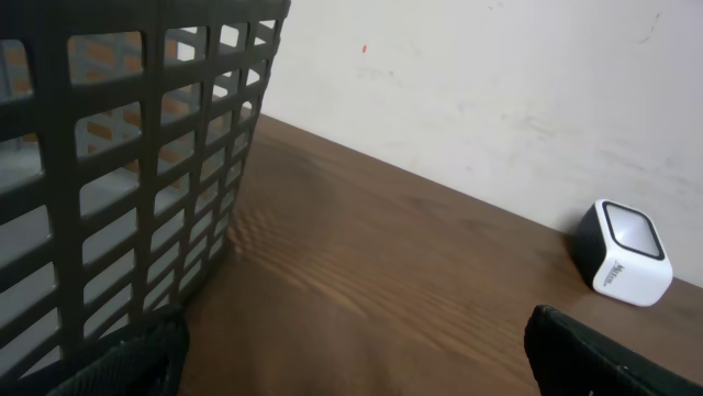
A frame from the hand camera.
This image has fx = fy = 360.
> How far is the basket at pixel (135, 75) from where the picture was taken? Reply in plain English.
The basket sits about 11.2 cm away.
> how about the basket, up or down from the gripper's centerline in the gripper cam? Reply in plain English.
Up, in the camera frame.
> Figure out whether the basket lies left or right of the hand. Reply in plain English.
The answer is left.
